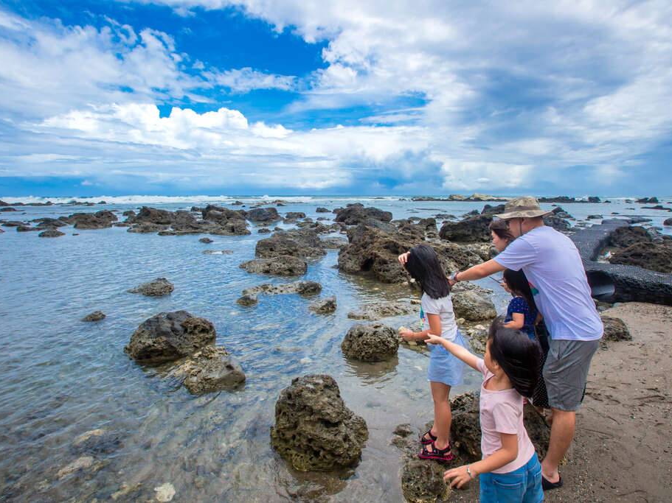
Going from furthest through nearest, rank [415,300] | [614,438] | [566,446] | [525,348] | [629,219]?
[629,219], [415,300], [614,438], [566,446], [525,348]

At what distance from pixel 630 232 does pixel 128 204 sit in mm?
79777

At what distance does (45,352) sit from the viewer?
6.60 meters

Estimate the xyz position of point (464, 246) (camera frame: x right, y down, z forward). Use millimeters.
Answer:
(7588, -299, 20560)

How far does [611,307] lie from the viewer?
29.4 ft

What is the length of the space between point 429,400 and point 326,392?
74.7 inches

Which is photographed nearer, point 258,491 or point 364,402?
point 258,491

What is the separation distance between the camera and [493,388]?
8.20 ft

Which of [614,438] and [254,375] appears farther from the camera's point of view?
[254,375]

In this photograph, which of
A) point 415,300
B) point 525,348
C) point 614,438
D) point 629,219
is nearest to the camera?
point 525,348

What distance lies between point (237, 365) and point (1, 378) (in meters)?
4.00

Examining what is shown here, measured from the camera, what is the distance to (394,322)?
27.0 ft

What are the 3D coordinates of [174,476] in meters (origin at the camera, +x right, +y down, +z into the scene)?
(-1.79, 2.49, 3.76)

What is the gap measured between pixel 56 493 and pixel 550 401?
16.6 ft

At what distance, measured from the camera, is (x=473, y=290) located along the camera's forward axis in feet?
36.1

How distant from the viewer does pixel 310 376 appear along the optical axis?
4.18m

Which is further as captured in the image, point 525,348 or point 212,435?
point 212,435

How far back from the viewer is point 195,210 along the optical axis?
50.3 metres

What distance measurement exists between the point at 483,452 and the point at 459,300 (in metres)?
6.55

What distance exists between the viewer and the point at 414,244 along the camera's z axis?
14598 millimetres

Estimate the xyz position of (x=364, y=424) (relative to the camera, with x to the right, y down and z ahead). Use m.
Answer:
(0.35, 2.20, 4.37)

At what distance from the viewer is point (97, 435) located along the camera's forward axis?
437 centimetres

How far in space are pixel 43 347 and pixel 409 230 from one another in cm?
1720
